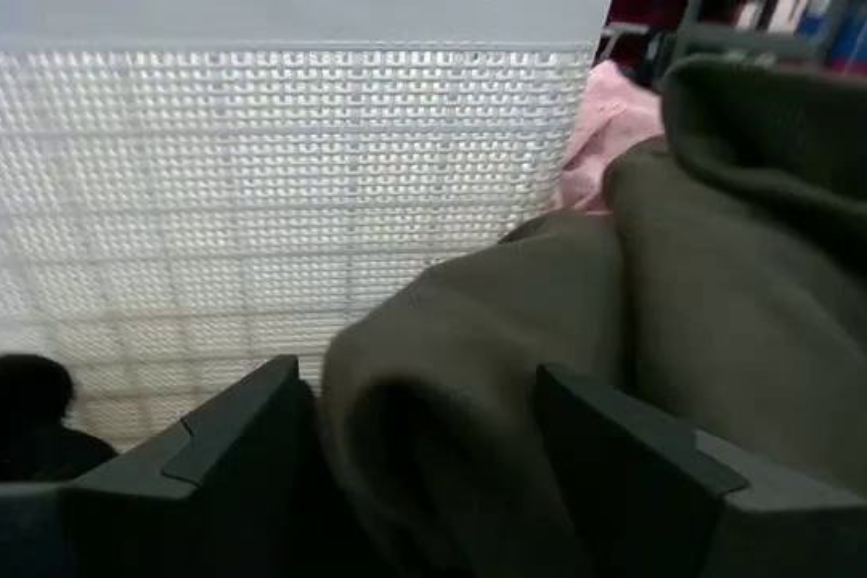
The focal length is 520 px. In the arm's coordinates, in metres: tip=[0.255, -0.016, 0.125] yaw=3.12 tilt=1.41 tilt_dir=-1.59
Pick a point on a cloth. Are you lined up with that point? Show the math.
Cloth: at (752, 370)
Where the gripper would land if it went straight down: (420, 381)
Error right in the picture ≈ 0.073 m
Error up in the picture ≈ 0.005 m
Picture right, in the arm's axes = (cos(yaw), sin(yaw)) = (cos(3.12), sin(3.12)) = (-1.000, 0.022)
Picture up, in the arm's axes = (-sin(yaw), cos(yaw)) = (-0.022, -1.000)
Move = error right × picture right + error up × picture up = 0.073 × (-1.000, 0.022) + 0.005 × (-0.022, -1.000) = (-0.073, -0.003) m
Goal = tip + move = (0.255, -0.016) + (-0.073, -0.003) = (0.182, -0.019) m
Length of the move = √((-0.073)² + (-0.003)²) = 0.073 m
Lined up (within 0.02 m)? 0.073 ≥ 0.02, so no
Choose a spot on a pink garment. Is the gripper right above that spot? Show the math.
Pink garment: at (631, 118)
Where the gripper would land if it went straight down: (420, 381)
Error right in the picture ≈ 0.182 m
Error up in the picture ≈ 0.313 m
Picture right, in the arm's axes = (cos(yaw), sin(yaw)) = (cos(3.12), sin(3.12)) = (-1.000, 0.022)
Picture up, in the arm's axes = (-sin(yaw), cos(yaw)) = (-0.022, -1.000)
Move = error right × picture right + error up × picture up = 0.182 × (-1.000, 0.022) + 0.313 × (-0.022, -1.000) = (-0.189, -0.309) m
Goal = tip + move = (0.255, -0.016) + (-0.189, -0.309) = (0.066, -0.325) m
Length of the move = √((-0.189)² + (-0.309)²) = 0.362 m
Lined up (within 0.02 m)? 0.362 ≥ 0.02, so no
